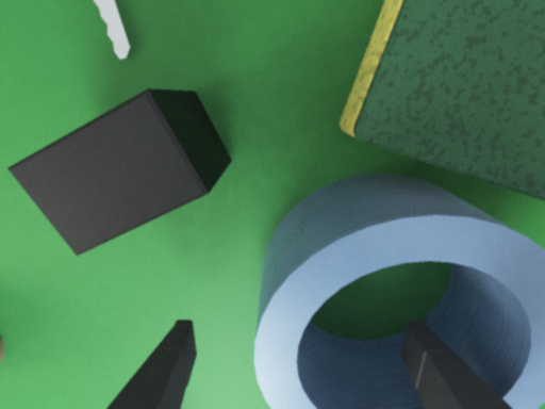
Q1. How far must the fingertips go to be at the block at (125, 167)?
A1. 9.6 cm

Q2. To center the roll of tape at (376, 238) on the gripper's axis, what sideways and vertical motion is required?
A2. 1.8 cm to the right; 5.9 cm up

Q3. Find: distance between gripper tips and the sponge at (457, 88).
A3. 10.7 cm

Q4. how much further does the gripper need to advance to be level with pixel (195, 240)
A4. 2.6 cm

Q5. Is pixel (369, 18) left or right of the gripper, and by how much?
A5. 2.3 cm to the right

